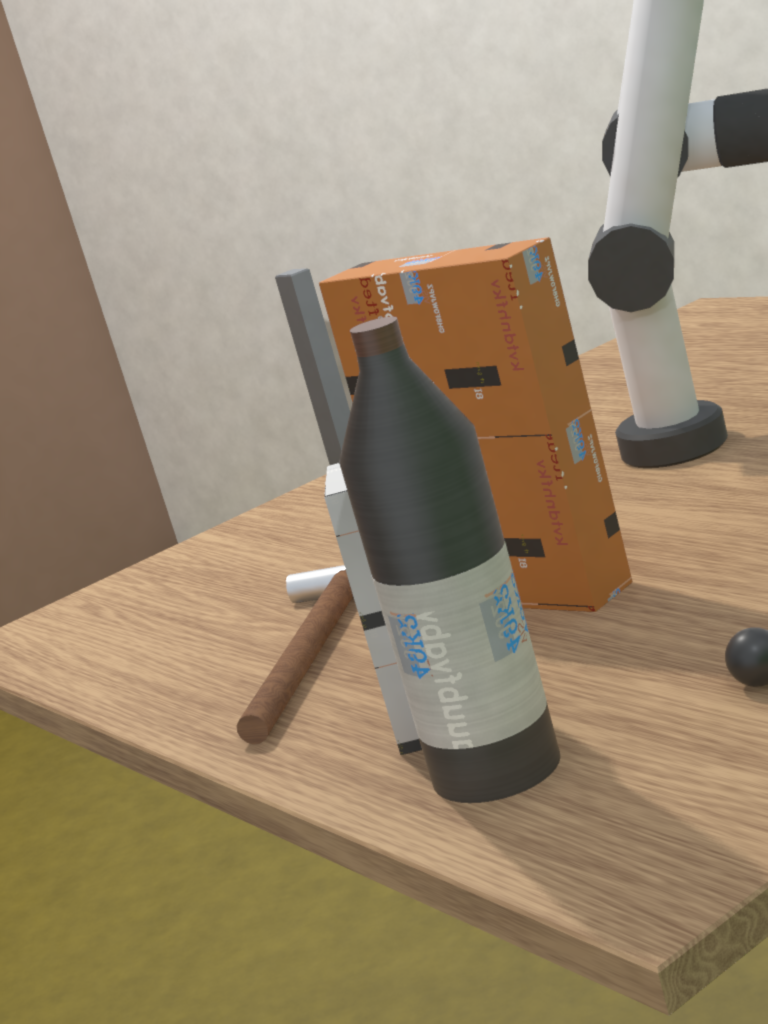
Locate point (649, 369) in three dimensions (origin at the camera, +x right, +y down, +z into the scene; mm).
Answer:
(258, -138, 1582)

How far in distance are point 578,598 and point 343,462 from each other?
1.171ft

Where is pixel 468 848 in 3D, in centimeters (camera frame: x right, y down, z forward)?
(5.2, 20.6, 99.9)

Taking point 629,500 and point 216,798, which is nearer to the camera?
point 216,798

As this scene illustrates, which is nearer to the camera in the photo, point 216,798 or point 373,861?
point 373,861

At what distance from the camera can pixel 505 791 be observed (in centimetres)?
104.5

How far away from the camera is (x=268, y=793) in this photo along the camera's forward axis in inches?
45.10

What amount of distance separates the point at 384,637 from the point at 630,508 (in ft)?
1.504

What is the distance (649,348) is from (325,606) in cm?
42.5

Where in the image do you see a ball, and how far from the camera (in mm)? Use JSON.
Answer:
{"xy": [748, 656], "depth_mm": 1078}

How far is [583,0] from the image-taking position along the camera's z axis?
3646 mm

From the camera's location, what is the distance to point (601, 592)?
1.301 meters

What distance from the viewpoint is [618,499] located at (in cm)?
154.0

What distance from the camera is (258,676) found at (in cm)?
136.0

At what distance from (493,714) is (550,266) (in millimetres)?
390

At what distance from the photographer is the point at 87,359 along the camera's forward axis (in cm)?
470.6

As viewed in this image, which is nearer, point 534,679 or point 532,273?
point 534,679

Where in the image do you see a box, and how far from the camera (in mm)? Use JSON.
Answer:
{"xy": [512, 399], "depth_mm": 1262}

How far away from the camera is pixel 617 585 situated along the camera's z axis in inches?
51.85
